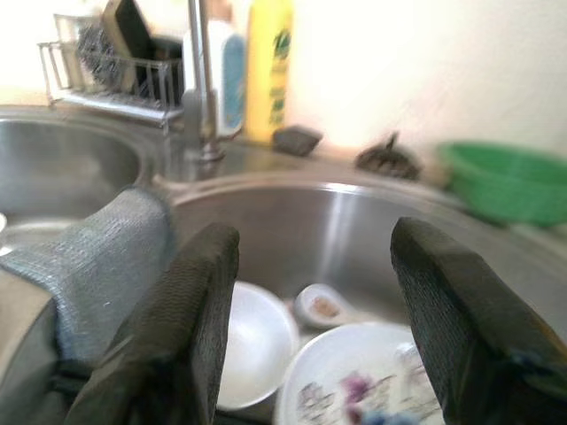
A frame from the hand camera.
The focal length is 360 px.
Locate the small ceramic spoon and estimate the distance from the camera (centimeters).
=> <321, 305>, 40 centimetres
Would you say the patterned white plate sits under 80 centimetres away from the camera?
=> Yes.
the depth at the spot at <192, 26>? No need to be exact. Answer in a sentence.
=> The distance between the camera and the spot at <192, 26> comes out to 34 centimetres.
